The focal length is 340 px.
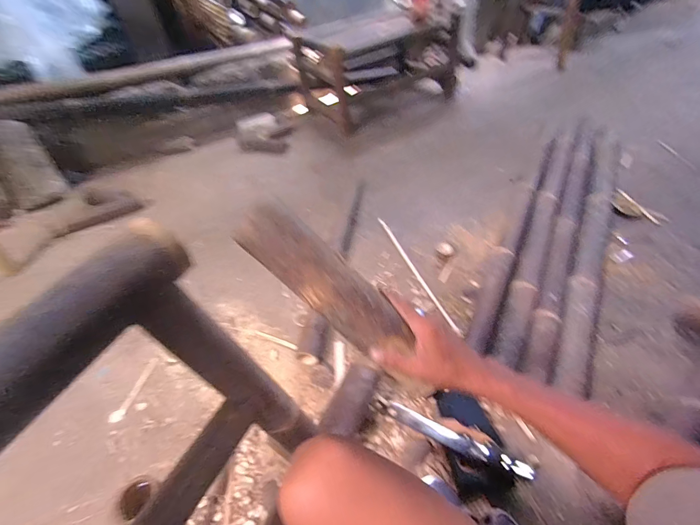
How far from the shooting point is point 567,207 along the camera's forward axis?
1.191 meters

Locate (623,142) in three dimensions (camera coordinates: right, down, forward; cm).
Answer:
(120.7, -52.8, 148.4)

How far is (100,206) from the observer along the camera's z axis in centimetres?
155.7

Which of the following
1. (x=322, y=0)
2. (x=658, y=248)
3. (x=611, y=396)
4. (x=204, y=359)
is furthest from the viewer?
(x=322, y=0)

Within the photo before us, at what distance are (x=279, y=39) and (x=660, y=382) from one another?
2.228m

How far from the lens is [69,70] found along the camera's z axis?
1927 millimetres

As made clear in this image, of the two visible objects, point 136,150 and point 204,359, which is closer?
point 204,359

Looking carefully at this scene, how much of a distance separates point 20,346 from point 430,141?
69.10 inches

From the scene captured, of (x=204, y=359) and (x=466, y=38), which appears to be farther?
(x=466, y=38)

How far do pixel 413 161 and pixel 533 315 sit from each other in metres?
0.968

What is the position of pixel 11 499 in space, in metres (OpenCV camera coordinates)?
(-0.723, 0.505, 0.718)

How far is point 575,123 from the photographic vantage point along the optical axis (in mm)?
1611

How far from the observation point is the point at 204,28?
2.152m

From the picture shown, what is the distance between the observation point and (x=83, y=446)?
32.80 inches

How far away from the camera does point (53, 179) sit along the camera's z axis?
167.9 cm

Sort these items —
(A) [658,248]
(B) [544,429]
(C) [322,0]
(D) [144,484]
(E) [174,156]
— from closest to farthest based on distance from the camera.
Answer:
1. (B) [544,429]
2. (D) [144,484]
3. (A) [658,248]
4. (E) [174,156]
5. (C) [322,0]

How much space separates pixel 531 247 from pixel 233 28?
2.252m

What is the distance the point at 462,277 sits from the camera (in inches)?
42.71

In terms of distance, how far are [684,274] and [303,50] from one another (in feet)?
6.823

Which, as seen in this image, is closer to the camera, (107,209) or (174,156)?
(107,209)

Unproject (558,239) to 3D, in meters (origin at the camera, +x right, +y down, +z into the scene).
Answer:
(0.677, -0.076, 1.091)

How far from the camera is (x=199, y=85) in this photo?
1.960 m

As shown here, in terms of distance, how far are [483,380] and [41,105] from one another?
2.302 metres
